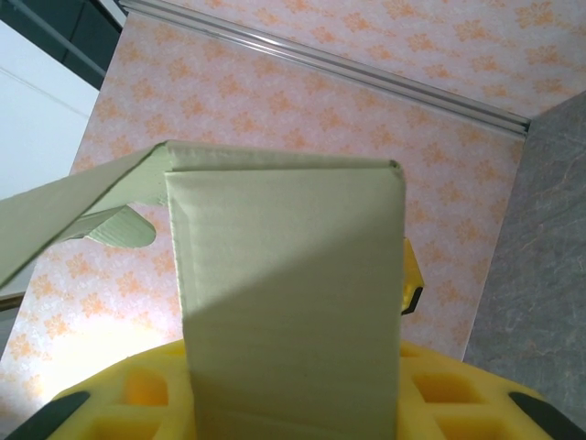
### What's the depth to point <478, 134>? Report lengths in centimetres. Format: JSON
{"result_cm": 80.6}

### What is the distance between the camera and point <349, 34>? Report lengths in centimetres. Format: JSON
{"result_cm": 70.4}

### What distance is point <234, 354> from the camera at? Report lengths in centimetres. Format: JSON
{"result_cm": 6.6}

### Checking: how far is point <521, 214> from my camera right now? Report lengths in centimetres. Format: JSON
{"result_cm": 66.1}

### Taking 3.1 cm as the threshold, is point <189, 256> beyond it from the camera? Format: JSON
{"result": true}

